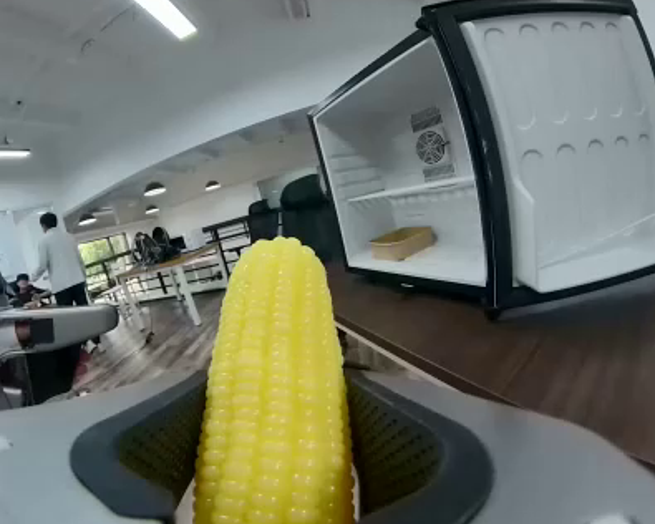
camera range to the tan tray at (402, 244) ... 24.2 inches.
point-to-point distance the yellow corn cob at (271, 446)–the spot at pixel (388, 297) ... 20.7 inches.
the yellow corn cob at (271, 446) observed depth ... 2.9 inches.
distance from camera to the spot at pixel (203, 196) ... 170.7 inches.
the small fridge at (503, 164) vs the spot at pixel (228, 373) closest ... The spot at pixel (228, 373).
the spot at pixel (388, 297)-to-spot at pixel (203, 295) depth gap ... 114.3 inches.
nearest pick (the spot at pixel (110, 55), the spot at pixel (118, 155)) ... The spot at pixel (110, 55).
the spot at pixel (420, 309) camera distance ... 19.5 inches.
